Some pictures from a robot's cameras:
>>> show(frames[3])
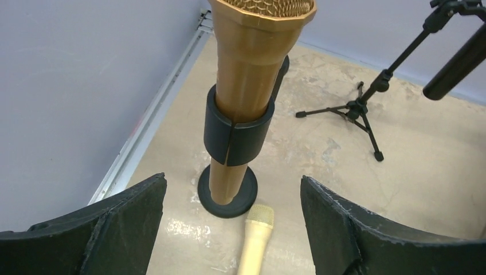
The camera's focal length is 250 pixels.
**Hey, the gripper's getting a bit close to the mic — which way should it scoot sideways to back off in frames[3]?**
left

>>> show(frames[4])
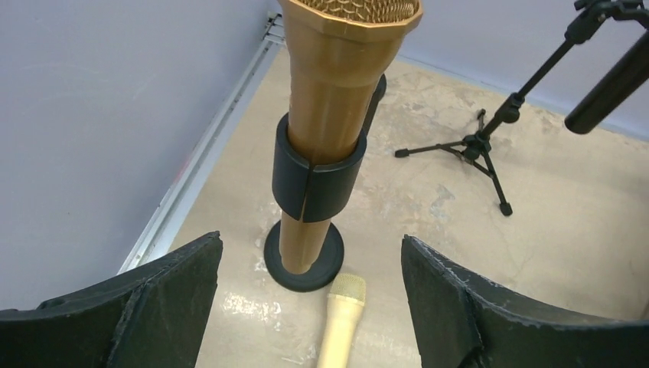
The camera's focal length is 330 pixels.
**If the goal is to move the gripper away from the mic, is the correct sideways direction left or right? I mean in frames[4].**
left

